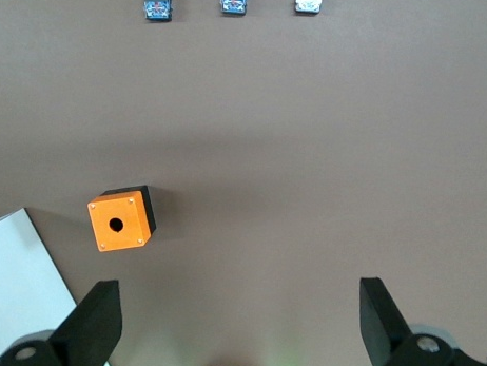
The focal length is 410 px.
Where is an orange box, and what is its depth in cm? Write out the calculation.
Pixel: (122, 217)
Endpoints: (92, 225), (152, 213)
Size in the image = sqrt((152 - 92)^2 + (225 - 213)^2) = 61 px
Real size ≈ 8.9 cm
Distance = focal length * real size / size in the image = 410 * 8.9 / 61 = 59.8 cm
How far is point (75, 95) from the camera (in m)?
0.636
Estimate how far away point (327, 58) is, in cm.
61.3
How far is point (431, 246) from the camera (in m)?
0.660
